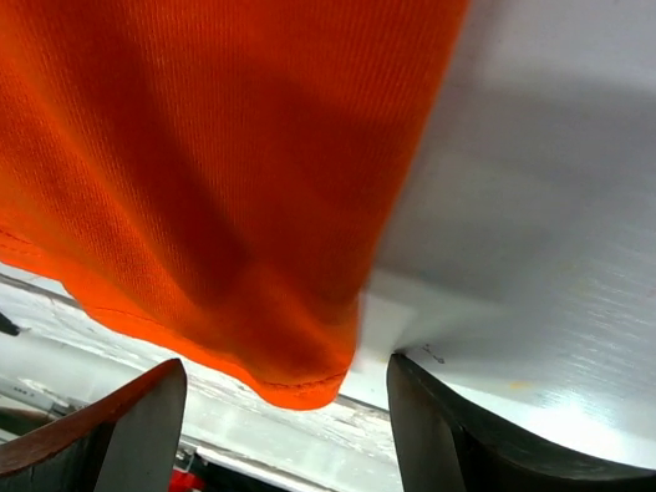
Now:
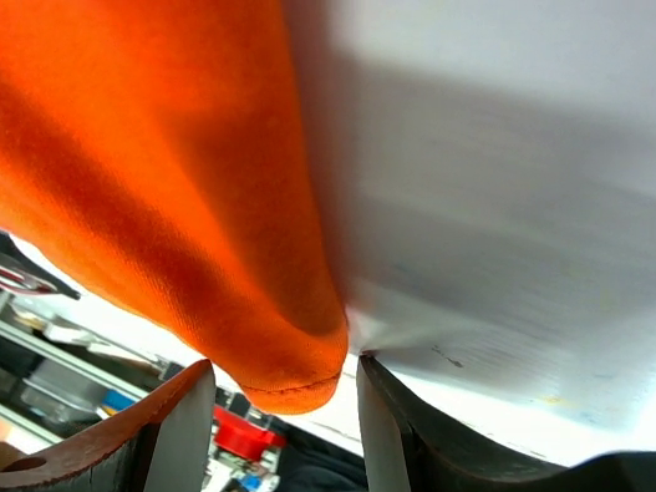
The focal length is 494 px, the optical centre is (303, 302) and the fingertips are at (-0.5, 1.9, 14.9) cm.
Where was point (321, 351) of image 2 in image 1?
[338, 344]
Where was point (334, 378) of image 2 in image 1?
[343, 374]
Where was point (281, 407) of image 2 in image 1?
[295, 402]
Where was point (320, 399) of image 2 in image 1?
[328, 396]
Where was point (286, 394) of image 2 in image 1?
[302, 388]
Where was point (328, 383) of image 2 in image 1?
[338, 379]
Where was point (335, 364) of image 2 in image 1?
[346, 360]
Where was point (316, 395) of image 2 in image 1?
[326, 391]
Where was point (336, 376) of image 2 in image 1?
[344, 373]
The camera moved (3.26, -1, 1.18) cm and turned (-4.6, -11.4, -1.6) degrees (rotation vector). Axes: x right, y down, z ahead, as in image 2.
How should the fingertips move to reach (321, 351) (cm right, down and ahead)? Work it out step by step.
Same point in image 1: (338, 344)
Lens distortion: small
With the camera's turn undone = (338, 344) rotated by (4.6, 11.4, 1.6) degrees = (439, 307)
Shift in x = 439 - 321 = 118 px
Pixels from centre = 439 - 303 = 136 px
Depth = (focal length * move right - pixels from centre * move ahead) / shift = (494 * 3.26 - 136 * 1.18) / 118 = (1610.44 - 160.48) / 118 = 1449.96 / 118 = 12.3 cm
Right of the camera = (x - centre x) * depth / focal length = (321 - 303) * 12.3 / 494 = 0.4 cm
Down from the camera = (y - centre y) * depth / focal length = (351 - 302) * 12.3 / 494 = 1.2 cm
From the fingertips = (right, down, depth) - fingertips = (0.4, 1.2, 12.3) - (-0.5, 1.9, 14.9) = (0.9, -0.7, -2.6) cm
If I closed now, would that point be between the fingertips? no
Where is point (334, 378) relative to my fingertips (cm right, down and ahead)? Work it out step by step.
Same point in image 1: (343, 374)
Lens distortion: small
With the camera's turn undone = (343, 374) rotated by (4.6, 11.4, 1.6) degrees = (443, 338)
Shift in x = 443 - 334 = 109 px
Pixels from centre = 443 - 303 = 140 px
Depth = (focal length * move right - pixels from centre * move ahead) / shift = (494 * 3.26 - 140 * 1.18) / 109 = (1610.44 - 165.2) / 109 = 1445.24 / 109 = 13.3 cm
Right of the camera = (x - centre x) * depth / focal length = (334 - 303) * 13.3 / 494 = 0.8 cm
Down from the camera = (y - centre y) * depth / focal length = (378 - 302) * 13.3 / 494 = 2.0 cm
From the fingertips = (right, down, depth) - fingertips = (0.8, 2.0, 13.3) - (-0.5, 1.9, 14.9) = (1.3, 0.1, -1.6) cm
If I closed now, would that point be between the fingertips? maybe
